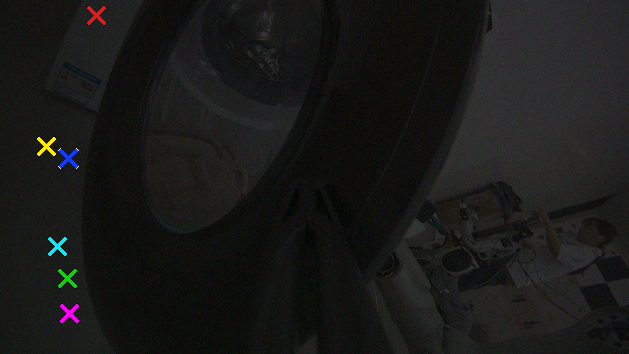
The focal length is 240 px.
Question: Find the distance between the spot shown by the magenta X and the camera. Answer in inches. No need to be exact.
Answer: The spot shown by the magenta X sits about 16 inches away.

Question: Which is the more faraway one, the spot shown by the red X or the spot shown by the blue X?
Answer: The spot shown by the blue X, by depth.

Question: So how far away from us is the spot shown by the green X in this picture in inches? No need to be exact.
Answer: Around 17 inches.

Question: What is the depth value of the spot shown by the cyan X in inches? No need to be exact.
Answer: 17 inches.

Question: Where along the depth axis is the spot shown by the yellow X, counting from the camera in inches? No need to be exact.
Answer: Approximately 18 inches.

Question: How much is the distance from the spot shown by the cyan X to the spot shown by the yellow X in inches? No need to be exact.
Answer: 8 inches or so.

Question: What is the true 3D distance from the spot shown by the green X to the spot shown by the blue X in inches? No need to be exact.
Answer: It's about 9 inches.

